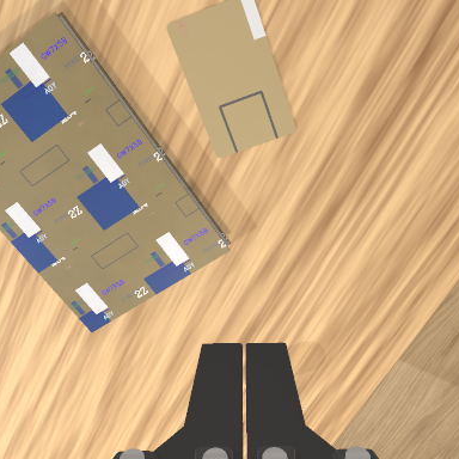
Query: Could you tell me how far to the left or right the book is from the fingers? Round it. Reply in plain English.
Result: About 11 centimetres to the left.
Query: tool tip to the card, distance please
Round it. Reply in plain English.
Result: I'd put it at 23 centimetres.
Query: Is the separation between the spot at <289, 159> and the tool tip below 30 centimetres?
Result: yes
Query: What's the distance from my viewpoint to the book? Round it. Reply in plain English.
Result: About 34 centimetres from the camera.
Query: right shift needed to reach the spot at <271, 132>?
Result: yes
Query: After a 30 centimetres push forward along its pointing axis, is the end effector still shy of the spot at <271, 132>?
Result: no
